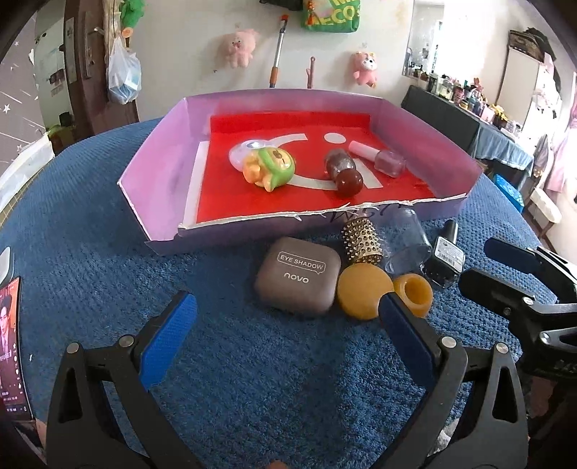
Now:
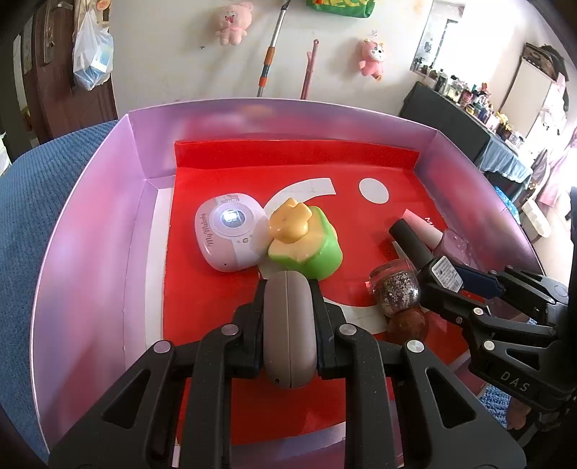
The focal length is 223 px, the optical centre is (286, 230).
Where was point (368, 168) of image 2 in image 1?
[333, 127]
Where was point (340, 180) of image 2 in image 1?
[312, 134]
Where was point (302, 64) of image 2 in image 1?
[303, 80]
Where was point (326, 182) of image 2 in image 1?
[302, 135]
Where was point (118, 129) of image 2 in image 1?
[181, 104]
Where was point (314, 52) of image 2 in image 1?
[312, 69]
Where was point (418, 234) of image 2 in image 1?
[364, 153]
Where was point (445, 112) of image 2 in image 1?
[438, 109]
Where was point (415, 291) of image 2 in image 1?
[348, 164]
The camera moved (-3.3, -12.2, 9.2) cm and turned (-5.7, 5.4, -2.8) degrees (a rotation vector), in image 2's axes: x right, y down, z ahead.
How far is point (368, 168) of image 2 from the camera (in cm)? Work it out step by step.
In image 1: (333, 127)
Lens distortion: too large to triangulate
Depth by eye ≈ 21.7 cm
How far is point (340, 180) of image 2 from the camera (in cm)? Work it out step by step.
In image 1: (312, 134)
Lens distortion: too large to triangulate
Depth by eye ≈ 20.2 cm
